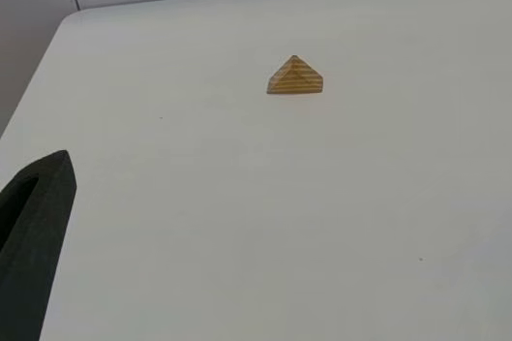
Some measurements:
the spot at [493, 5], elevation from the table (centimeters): 0.0
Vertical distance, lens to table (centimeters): 29.6
